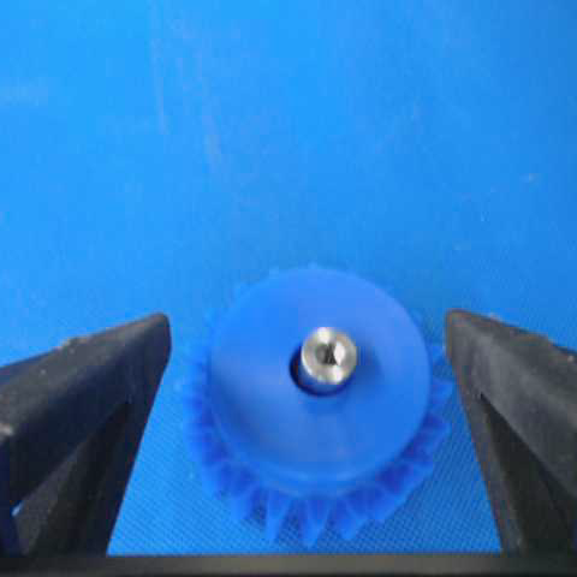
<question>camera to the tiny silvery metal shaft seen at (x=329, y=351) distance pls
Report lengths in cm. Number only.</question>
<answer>16</answer>
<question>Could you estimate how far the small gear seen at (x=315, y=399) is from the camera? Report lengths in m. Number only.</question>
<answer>0.17</answer>
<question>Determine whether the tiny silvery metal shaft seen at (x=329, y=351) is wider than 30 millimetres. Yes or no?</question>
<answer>no</answer>
